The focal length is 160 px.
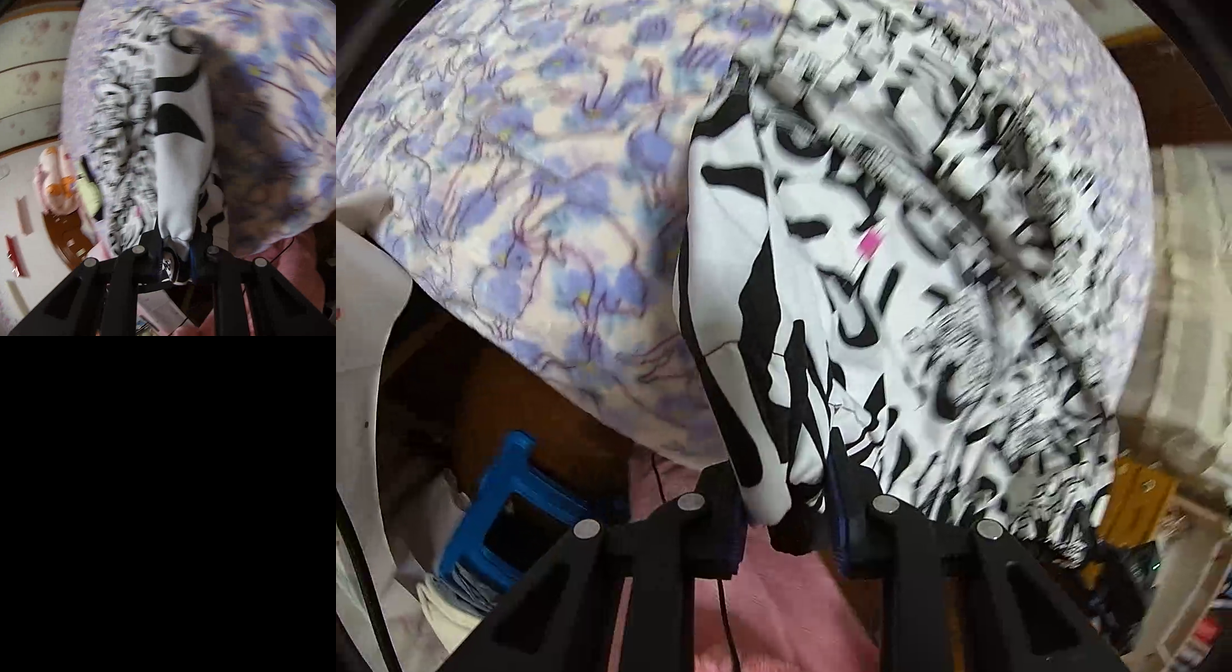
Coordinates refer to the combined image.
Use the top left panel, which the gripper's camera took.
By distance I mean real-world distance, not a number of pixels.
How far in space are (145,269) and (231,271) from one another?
4.3cm

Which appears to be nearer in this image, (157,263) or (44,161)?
(157,263)

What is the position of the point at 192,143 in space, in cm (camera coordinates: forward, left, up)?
(10.0, -1.6, 1.6)

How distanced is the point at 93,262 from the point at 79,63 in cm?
106.6

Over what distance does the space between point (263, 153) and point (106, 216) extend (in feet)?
2.807

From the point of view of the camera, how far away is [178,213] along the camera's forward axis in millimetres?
96

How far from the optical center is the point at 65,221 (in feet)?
4.755

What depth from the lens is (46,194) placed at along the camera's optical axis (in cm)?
111.9

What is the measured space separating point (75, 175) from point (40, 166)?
0.465m

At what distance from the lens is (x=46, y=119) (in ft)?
5.943

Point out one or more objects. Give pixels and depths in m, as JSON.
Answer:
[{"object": "bed cover", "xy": [303, 116], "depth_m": 0.132}]

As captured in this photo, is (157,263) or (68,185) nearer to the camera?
(157,263)

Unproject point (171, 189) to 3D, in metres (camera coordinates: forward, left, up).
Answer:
(0.098, -0.002, -0.014)

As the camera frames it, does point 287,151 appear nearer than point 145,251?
No

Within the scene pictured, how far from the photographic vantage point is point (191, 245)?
86mm

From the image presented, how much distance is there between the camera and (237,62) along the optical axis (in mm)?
166

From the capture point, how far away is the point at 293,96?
134mm

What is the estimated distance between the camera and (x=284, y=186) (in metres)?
0.164
